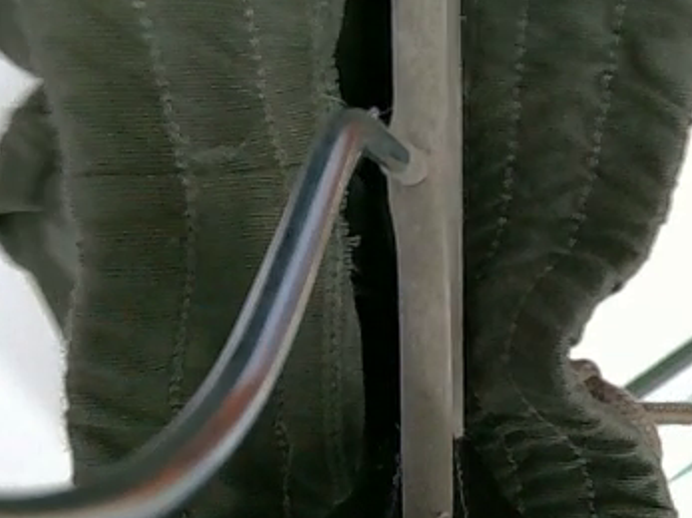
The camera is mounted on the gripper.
How far away does the surface at (216, 190) sit from the point where this was shot? [mm] A rough figure will do.
Answer: Roughly 110 millimeters.
Depth to the surface at (272, 28), please. [mm] A rough figure will do.
Answer: Roughly 106 millimeters.
Does the surface at (565, 467) appear deeper in the image than the surface at (433, 465)?
Answer: Yes.
Need depth of the surface at (509, 194) from the camera. [mm] A rough figure will do.
Answer: Roughly 120 millimeters.
